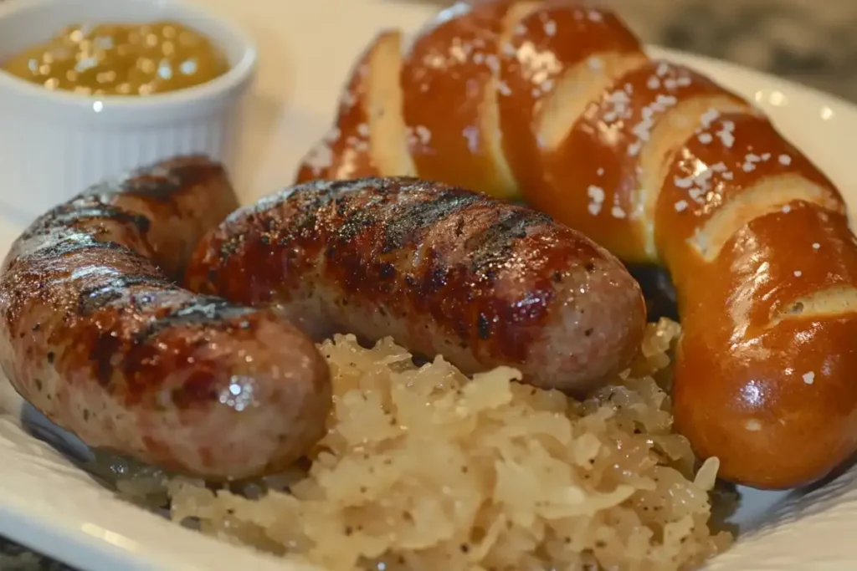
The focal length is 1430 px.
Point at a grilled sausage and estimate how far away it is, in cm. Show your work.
Position in the image: (430, 277)
Edges: (211, 233), (643, 318)
Size in pixels = sqrt((643 - 211)^2 + (318 - 233)^2) = 440 px
True size: about 9.8 cm
Distance from the camera = focal length * true size / size in pixels = 1430 * 9.8 / 440 = 31.9 cm
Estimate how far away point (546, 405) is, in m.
0.312
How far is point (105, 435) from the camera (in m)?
0.295
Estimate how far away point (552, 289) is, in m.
0.302
